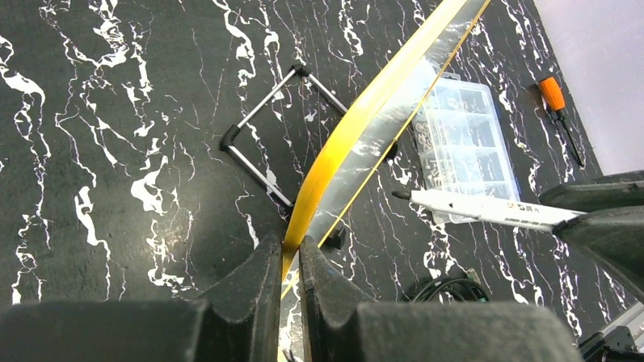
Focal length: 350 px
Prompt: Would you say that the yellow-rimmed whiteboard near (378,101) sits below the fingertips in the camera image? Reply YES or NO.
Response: NO

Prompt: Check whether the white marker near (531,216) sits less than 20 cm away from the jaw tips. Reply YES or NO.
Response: YES

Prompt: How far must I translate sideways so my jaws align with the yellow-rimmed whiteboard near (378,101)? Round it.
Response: right: 3 cm

